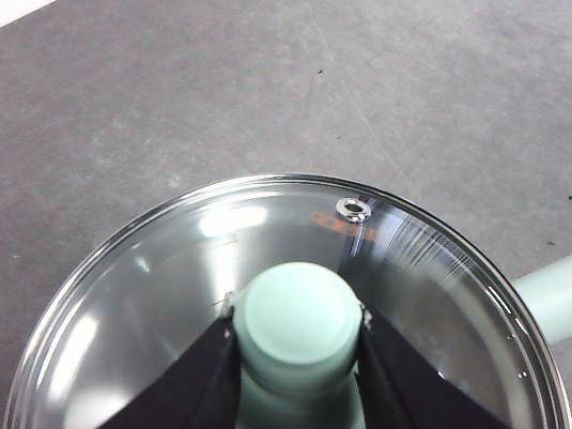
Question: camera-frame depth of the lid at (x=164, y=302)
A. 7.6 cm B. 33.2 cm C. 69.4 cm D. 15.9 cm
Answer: D

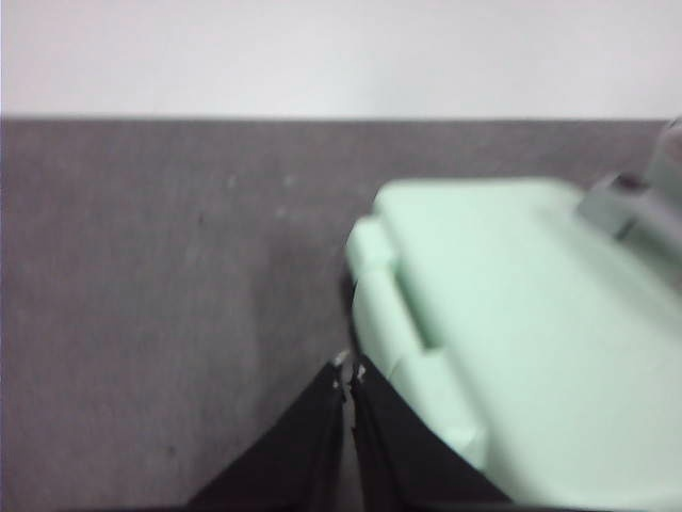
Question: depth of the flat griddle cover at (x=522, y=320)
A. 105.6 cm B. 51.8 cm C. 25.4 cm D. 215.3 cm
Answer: C

